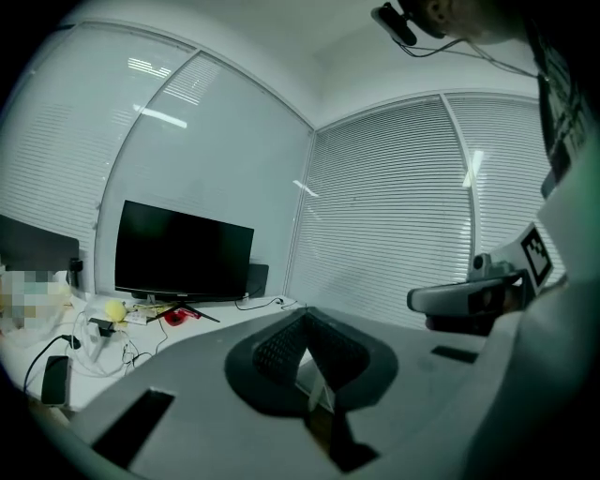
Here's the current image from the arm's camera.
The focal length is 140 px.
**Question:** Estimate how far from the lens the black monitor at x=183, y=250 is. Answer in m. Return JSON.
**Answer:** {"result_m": 0.485}

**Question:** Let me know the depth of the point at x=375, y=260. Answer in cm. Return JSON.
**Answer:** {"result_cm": 71.9}

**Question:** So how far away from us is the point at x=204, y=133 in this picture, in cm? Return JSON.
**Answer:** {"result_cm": 59.0}

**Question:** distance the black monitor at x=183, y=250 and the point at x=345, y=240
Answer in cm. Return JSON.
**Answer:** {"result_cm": 84.9}

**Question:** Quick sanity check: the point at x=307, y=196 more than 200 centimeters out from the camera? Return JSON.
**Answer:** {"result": false}

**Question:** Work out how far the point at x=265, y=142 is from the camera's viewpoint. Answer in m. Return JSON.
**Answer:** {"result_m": 0.866}

